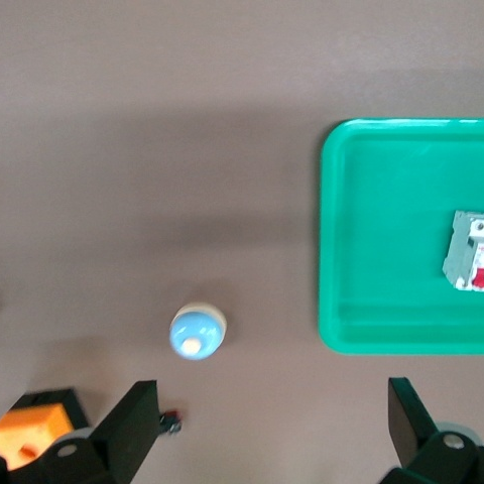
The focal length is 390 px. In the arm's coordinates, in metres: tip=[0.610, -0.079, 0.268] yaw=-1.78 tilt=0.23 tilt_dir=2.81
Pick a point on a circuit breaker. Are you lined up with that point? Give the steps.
Circuit breaker: at (479, 257)
Spot straight below the gripper: (292, 211)
Offset right in the picture: about 0.181 m
Offset up in the picture: about -0.029 m
Picture right, in the arm's axes = (cos(yaw), sin(yaw)) = (cos(-1.78), sin(-1.78)) = (-0.208, -0.978)
Picture up, in the arm's axes = (-sin(yaw), cos(yaw)) = (0.978, -0.208)
Move = offset right * picture right + offset up * picture up = 0.181 * (-0.208, -0.978) + (-0.029) * (0.978, -0.208) = (-0.066, -0.171) m
Goal = tip + move = (0.610, -0.079) + (-0.066, -0.171) = (0.544, -0.250) m
Length of the move = sqrt((-0.066)^2 + (-0.171)^2) = 0.183 m
Lined up (within 0.02 m)? 0.183 >= 0.02, so no
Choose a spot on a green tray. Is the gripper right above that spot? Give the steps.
Green tray: at (398, 176)
Spot straight below the gripper: (292, 211)
Offset right in the picture: about 0.113 m
Offset up in the picture: about 0.037 m
Picture right, in the arm's axes = (cos(yaw), sin(yaw)) = (cos(-1.78), sin(-1.78)) = (-0.208, -0.978)
Picture up, in the arm's axes = (-sin(yaw), cos(yaw)) = (0.978, -0.208)
Move = offset right * picture right + offset up * picture up = 0.113 * (-0.208, -0.978) + 0.037 * (0.978, -0.208) = (0.013, -0.118) m
Goal = tip + move = (0.610, -0.079) + (0.013, -0.118) = (0.623, -0.197) m
Length of the move = sqrt(0.013^2 + (-0.118)^2) = 0.119 m
Lined up (within 0.02 m)? 0.119 >= 0.02, so no
